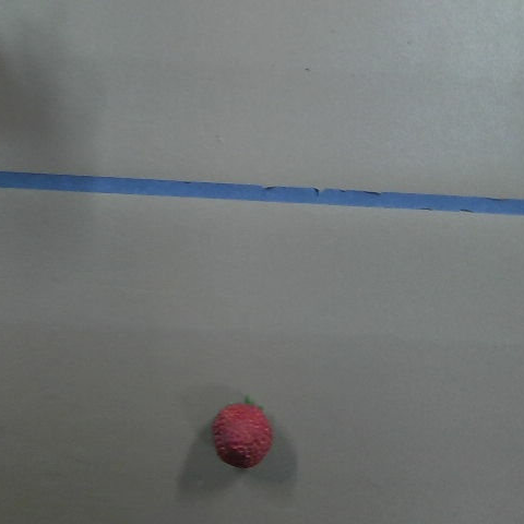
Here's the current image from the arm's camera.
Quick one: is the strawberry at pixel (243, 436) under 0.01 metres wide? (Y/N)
N

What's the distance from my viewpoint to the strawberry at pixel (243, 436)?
0.241 metres

